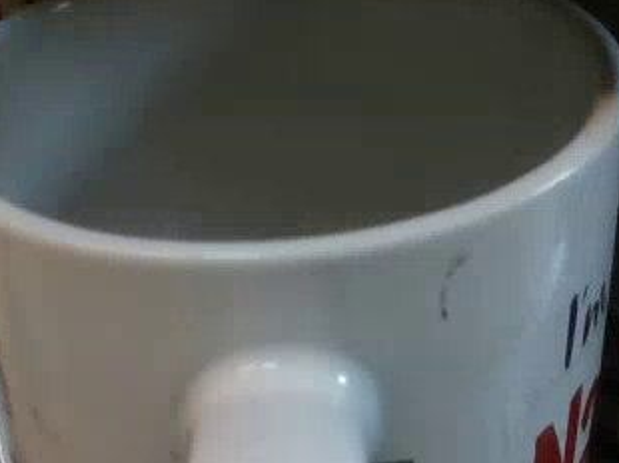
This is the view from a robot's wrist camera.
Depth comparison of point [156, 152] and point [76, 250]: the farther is point [156, 152].
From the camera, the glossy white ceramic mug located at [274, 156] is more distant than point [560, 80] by 2.7 cm.
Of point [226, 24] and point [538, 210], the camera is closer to point [538, 210].
